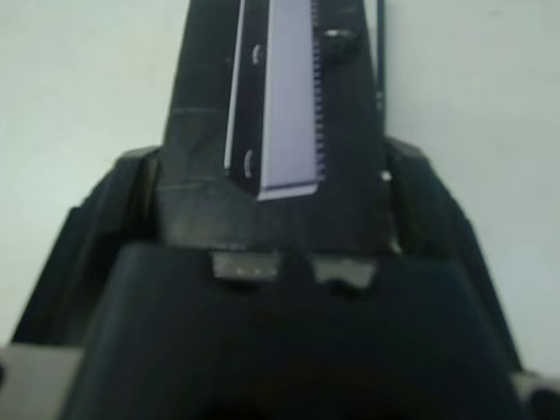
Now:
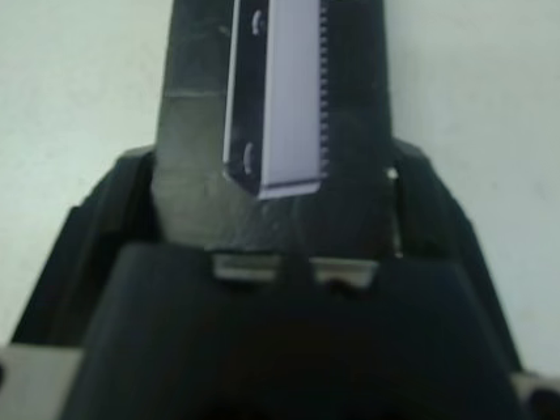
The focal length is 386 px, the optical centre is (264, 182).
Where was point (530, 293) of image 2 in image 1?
[484, 196]
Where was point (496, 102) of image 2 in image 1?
[475, 81]
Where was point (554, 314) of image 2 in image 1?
[498, 209]
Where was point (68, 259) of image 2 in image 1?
on the gripper
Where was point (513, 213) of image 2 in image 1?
[478, 148]
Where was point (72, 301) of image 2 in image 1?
on the gripper
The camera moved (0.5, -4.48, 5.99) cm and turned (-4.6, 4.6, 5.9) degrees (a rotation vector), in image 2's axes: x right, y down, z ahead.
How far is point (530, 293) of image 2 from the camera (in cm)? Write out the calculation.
In image 1: (484, 196)
Lens distortion: small
With the camera's turn undone = (484, 196) rotated by (4.6, -4.6, -5.9) degrees = (444, 145)
Disparity in y = 145 − 293 = -148 px
Pixels from centre = 145 − 182 = -37 px
Depth = (focal length × move down − pixels from centre × move ahead) / disparity = (386 × (-4.48) − (-37) × 5.99) / (-148) = (-1729.28 − (-221.63)) / (-148) = -1507.65 / (-148) = 10.2 cm
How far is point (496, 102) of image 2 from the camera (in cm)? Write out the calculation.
In image 1: (475, 81)
Lens distortion: small
With the camera's turn undone = (475, 81) rotated by (4.6, -4.6, -5.9) degrees = (429, 32)
Disparity in y = 32 − 102 = -70 px
Pixels from centre = 32 − 182 = -150 px
Depth = (focal length × move down − pixels from centre × move ahead) / disparity = (386 × (-4.48) − (-150) × 5.99) / (-70) = (-1729.28 − (-898.5)) / (-70) = -830.78 / (-70) = 11.9 cm
